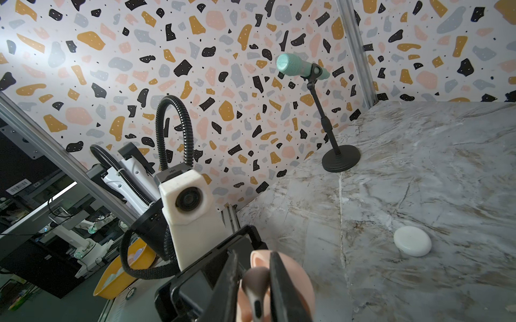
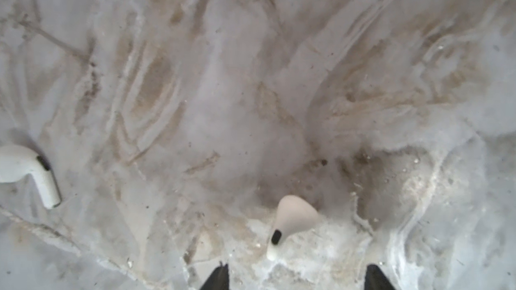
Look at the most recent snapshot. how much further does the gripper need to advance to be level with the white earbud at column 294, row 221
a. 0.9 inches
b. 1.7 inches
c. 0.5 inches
a

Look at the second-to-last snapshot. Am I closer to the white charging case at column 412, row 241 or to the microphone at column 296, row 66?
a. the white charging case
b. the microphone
a

